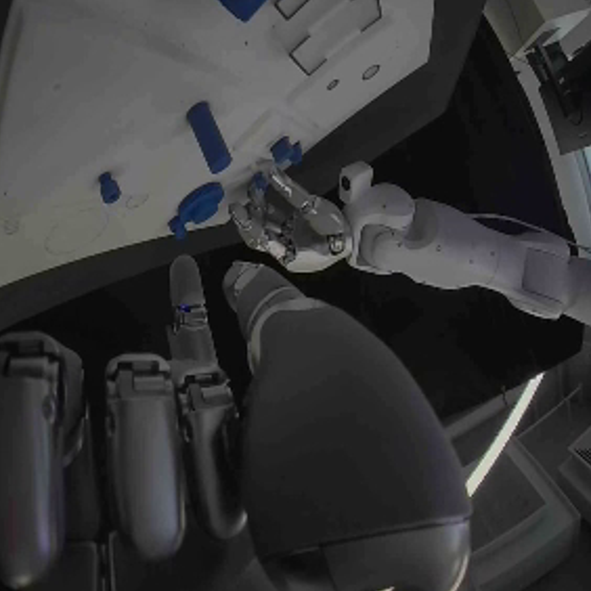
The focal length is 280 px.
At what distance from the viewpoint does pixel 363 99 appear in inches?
13.28

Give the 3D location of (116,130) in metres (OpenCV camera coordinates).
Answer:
(-0.102, -0.081, 0.136)

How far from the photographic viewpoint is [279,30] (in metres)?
0.16

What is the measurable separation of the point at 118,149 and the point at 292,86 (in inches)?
6.14

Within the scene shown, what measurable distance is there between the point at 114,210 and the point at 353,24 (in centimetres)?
23.2

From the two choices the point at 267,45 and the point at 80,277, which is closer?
the point at 267,45

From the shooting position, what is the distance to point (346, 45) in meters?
0.22

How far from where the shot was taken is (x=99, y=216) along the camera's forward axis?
0.699 ft

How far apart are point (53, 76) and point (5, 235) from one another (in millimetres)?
127

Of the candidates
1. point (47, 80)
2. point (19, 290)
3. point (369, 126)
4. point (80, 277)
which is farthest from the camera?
point (369, 126)

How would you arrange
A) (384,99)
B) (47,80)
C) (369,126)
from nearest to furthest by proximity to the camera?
(47,80)
(384,99)
(369,126)

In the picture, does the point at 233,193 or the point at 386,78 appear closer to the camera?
the point at 386,78

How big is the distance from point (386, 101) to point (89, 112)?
0.41 m

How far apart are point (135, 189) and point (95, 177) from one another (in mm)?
56

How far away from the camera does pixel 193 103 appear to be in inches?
6.48

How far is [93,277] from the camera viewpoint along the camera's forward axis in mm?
316

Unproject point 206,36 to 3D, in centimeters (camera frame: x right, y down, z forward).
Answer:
(-4.7, -12.3, 13.7)

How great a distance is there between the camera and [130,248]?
32.6 centimetres

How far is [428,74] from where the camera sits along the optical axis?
37.3 cm

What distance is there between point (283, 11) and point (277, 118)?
0.13 m

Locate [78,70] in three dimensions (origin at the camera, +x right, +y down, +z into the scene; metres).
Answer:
(-0.092, -0.085, 0.088)

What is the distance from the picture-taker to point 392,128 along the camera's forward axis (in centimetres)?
55.2

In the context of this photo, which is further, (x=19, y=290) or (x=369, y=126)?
(x=369, y=126)
